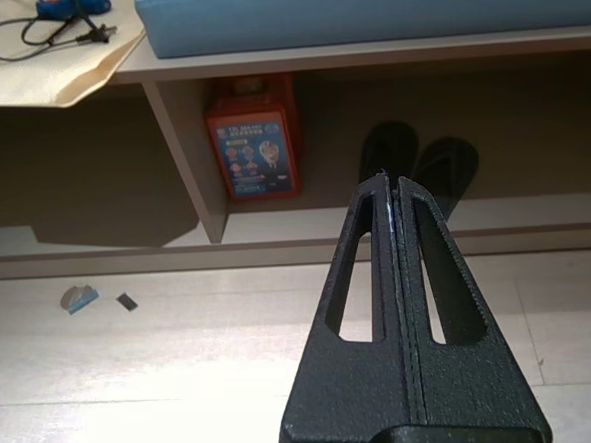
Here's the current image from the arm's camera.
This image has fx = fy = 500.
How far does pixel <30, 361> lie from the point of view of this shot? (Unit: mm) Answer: Around 915 mm.
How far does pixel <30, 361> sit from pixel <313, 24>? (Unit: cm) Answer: Roughly 74.8 cm.
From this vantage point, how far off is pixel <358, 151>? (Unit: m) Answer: Maybe 1.031 m.
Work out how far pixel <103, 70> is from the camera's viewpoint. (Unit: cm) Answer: About 66.2 cm.
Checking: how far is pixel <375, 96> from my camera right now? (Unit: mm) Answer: I'd say 1143 mm.
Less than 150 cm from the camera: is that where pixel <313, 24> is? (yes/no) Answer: Yes.
